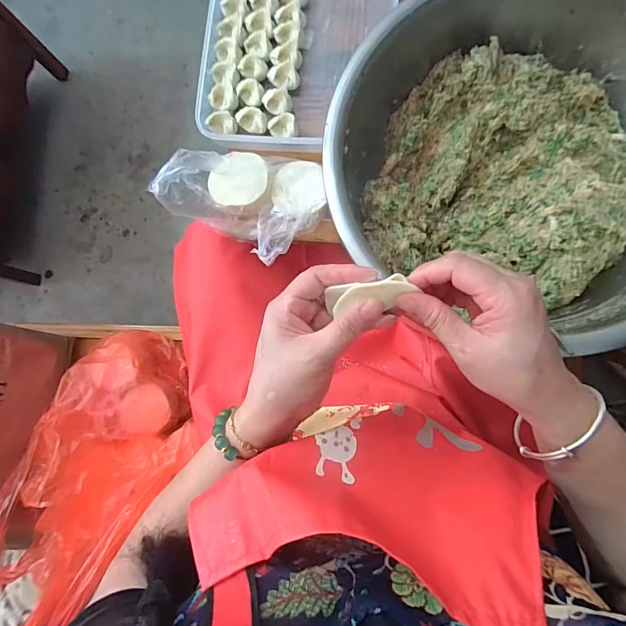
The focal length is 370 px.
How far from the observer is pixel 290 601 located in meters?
0.20

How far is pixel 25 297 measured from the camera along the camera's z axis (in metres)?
1.11

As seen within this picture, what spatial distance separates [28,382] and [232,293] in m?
0.37

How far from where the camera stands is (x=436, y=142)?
445 millimetres

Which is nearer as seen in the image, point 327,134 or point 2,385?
point 327,134

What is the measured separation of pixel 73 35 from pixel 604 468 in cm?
179.9

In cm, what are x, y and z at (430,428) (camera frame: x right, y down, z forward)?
(10.7, 10.5, 33.7)

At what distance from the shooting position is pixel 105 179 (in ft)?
3.81

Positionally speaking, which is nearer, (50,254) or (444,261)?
(444,261)

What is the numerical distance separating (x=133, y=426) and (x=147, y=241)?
0.72 m

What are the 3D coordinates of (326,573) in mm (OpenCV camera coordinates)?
(8, 148, 211)

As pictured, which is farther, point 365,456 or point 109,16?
point 109,16

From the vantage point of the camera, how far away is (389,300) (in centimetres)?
26.0

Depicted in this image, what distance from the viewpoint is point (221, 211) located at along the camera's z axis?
480 millimetres

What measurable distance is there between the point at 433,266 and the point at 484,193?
23.3 cm

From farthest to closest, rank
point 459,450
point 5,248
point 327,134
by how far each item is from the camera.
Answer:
1. point 5,248
2. point 327,134
3. point 459,450

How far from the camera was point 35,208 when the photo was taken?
3.895 feet

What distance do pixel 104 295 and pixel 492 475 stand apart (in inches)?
45.27

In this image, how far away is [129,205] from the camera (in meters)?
1.13

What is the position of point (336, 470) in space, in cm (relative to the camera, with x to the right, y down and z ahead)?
(1.7, 11.5, 27.1)

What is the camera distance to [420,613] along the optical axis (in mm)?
193

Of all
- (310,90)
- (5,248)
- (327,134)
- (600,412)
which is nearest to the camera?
(600,412)

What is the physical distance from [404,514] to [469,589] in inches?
2.15
